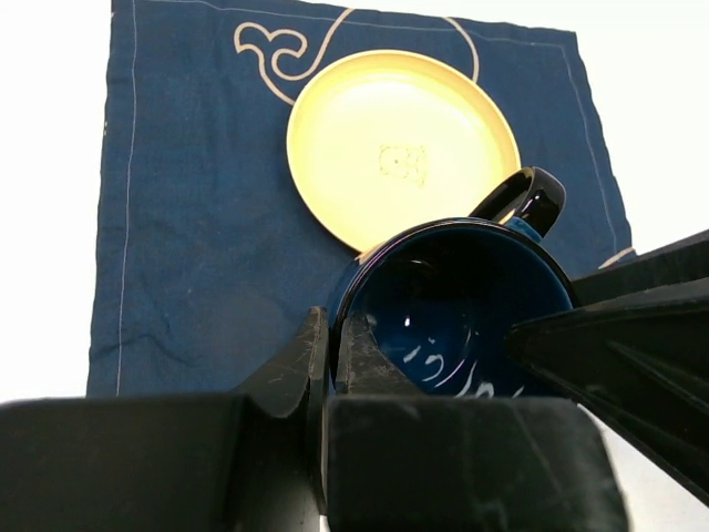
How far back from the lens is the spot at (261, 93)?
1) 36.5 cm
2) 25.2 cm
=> 1
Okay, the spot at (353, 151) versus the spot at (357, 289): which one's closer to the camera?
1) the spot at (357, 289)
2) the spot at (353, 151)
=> 1
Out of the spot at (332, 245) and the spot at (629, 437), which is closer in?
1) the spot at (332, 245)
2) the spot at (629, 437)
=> 2
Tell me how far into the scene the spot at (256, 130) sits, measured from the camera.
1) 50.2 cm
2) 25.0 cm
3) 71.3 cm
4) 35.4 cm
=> 4
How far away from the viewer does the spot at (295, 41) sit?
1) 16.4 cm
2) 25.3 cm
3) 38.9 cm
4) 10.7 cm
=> 3
